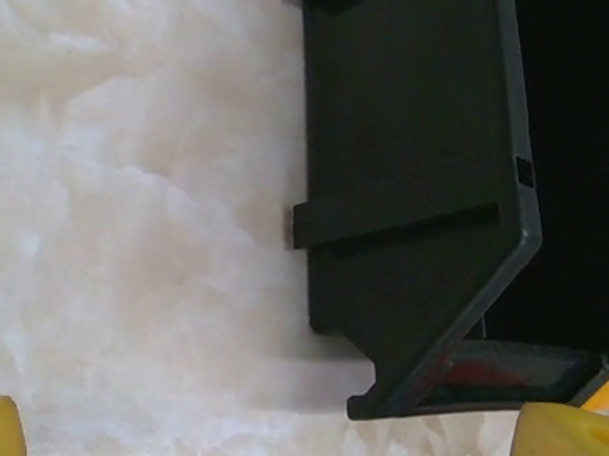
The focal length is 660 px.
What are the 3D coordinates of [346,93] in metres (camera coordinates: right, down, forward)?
(0.013, -0.044, 0.213)

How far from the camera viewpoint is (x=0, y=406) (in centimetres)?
8.6

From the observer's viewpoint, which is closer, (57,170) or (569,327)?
(57,170)

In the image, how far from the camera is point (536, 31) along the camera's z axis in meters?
0.282

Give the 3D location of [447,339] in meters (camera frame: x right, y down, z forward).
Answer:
(0.035, 0.027, 0.166)

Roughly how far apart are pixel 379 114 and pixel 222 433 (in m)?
0.102

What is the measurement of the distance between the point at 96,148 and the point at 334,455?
0.383 feet

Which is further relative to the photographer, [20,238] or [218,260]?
[218,260]

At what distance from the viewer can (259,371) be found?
191mm

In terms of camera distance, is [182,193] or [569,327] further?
[569,327]

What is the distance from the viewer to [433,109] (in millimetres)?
184

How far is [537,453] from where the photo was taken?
9.0 centimetres

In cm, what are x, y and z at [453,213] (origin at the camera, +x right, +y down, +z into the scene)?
(3.7, -0.4, 16.7)

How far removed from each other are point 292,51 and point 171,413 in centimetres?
12.8

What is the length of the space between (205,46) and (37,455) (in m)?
0.124

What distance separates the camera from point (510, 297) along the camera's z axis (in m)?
0.271

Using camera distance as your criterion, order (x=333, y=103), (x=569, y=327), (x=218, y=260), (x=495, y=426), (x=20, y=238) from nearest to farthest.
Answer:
(x=20, y=238), (x=218, y=260), (x=333, y=103), (x=569, y=327), (x=495, y=426)

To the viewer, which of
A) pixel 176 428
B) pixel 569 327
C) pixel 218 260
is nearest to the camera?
pixel 176 428

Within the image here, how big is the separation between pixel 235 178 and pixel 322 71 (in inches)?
2.10

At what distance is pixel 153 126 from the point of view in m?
0.181

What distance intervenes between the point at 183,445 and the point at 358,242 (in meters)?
0.074

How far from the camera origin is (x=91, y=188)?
163mm

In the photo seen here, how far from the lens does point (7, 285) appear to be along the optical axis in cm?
14.4
